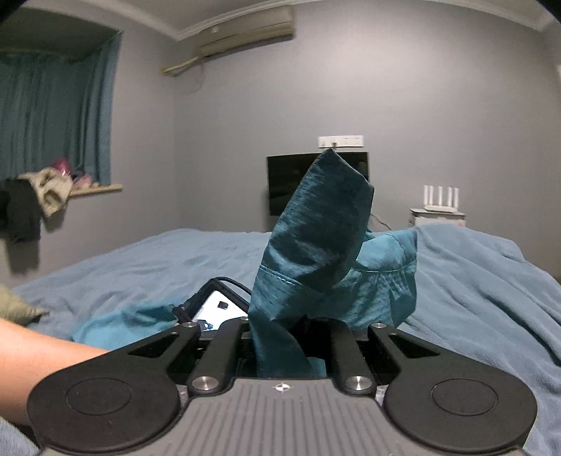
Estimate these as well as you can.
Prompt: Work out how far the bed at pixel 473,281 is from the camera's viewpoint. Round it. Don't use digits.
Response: fifty-five centimetres

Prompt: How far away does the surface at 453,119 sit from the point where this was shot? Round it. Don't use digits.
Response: one hundred fifty-six centimetres

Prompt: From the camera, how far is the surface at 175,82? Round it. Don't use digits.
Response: two hundred thirty-nine centimetres

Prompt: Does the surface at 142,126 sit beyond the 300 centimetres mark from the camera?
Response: no

